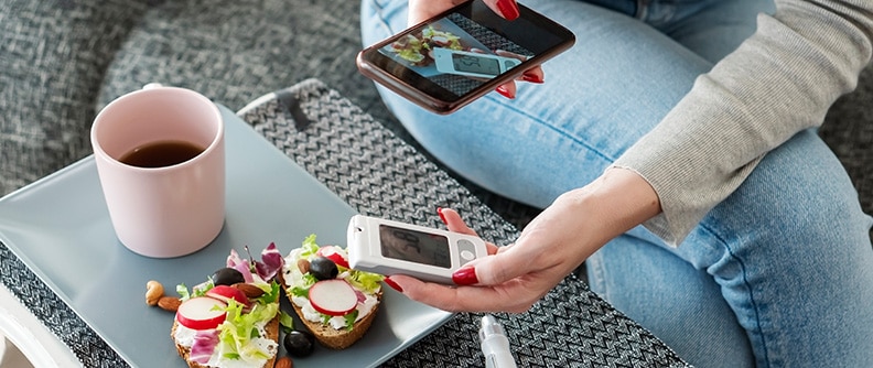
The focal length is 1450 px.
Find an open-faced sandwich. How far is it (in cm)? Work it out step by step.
Pixel: (331, 293)
Edge pixels: (295, 249), (363, 335)
Size in the image = √((363 - 295)² + (335 - 249)²) = 110 px
True size ≈ 6.4 cm
Depth = focal length × true size / size in the image = 1450 × 6.4 / 110 = 84.4 cm
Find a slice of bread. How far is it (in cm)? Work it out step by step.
Pixel: (330, 331)
Edge pixels: (277, 278), (365, 333)
Size in the image = √((365 - 277)² + (333 - 278)²) = 104 px
True size ≈ 6.0 cm
Depth = focal length × true size / size in the image = 1450 × 6.0 / 104 = 83.7 cm
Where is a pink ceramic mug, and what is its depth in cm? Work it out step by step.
Pixel: (161, 170)
Edge pixels: (148, 86), (174, 256)
Size in the image = √((174 - 148)² + (256 - 86)²) = 172 px
True size ≈ 10.2 cm
Depth = focal length × true size / size in the image = 1450 × 10.2 / 172 = 86.0 cm
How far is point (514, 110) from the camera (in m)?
1.071
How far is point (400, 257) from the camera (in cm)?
82.2
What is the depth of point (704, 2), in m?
1.189
